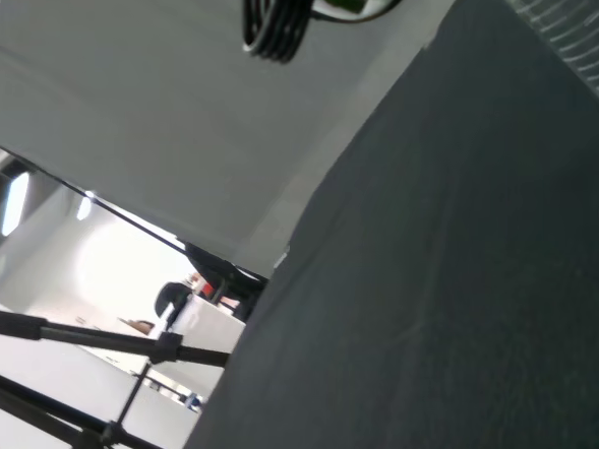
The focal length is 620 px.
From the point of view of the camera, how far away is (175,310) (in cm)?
285.9

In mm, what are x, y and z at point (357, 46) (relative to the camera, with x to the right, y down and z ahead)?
(153, -473, 1651)

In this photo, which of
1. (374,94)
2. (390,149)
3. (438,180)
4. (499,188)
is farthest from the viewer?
(374,94)

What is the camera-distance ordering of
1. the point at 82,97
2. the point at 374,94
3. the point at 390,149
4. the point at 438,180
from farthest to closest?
the point at 82,97 → the point at 374,94 → the point at 390,149 → the point at 438,180

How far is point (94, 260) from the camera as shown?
726.5cm

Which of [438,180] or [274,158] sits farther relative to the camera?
[274,158]

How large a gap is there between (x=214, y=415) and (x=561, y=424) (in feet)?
1.687

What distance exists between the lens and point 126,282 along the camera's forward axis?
7190mm

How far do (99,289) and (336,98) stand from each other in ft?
19.493

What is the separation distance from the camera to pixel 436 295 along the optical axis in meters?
0.268

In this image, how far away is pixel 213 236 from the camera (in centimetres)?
236.4

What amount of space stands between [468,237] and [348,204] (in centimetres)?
34.5

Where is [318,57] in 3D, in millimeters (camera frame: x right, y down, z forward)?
(52, -453, 1684)

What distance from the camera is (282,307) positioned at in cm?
62.5

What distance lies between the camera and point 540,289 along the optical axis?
19.4 centimetres

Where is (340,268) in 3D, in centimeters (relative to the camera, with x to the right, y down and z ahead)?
(3.1, 3.4, 47.7)

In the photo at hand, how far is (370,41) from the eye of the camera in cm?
163.4

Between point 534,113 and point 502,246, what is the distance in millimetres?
85

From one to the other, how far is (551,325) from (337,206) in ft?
1.649

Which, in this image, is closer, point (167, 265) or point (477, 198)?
point (477, 198)

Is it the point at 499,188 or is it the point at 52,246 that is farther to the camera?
the point at 52,246

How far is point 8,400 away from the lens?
0.897 meters

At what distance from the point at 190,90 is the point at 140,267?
18.773 ft
